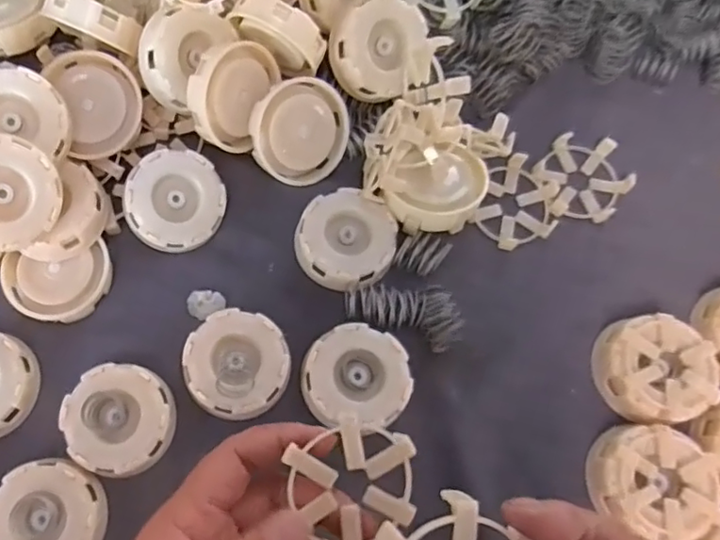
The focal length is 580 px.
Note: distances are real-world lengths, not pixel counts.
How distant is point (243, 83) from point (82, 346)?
200 millimetres

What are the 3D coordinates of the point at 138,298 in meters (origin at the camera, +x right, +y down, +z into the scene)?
(-0.149, 0.019, 0.371)

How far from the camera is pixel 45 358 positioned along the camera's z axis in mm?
347

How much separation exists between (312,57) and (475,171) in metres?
0.129

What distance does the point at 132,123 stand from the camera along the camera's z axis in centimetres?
36.3

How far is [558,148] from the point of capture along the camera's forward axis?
0.451 meters

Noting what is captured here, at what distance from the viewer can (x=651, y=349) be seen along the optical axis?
0.389 metres

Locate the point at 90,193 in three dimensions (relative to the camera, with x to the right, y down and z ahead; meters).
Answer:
(-0.171, -0.049, 0.349)

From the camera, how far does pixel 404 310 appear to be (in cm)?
37.8

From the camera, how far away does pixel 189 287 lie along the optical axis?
1.237 ft

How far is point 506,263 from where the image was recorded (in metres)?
0.421

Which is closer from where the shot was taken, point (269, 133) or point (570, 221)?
point (269, 133)

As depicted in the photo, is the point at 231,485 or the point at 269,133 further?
the point at 269,133

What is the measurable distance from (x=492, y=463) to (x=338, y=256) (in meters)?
0.156

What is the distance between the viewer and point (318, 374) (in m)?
0.355

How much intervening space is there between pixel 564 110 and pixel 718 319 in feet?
0.583

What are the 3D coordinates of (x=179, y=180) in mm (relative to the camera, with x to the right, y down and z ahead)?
(-121, -60, 377)

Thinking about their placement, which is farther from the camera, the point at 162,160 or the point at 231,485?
the point at 162,160

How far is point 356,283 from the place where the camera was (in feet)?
1.256

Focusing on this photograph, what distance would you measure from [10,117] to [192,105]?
110 millimetres

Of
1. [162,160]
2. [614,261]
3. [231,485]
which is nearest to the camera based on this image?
[231,485]

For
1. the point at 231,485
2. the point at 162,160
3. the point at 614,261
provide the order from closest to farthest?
the point at 231,485 → the point at 162,160 → the point at 614,261

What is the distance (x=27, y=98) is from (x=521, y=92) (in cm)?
34.5
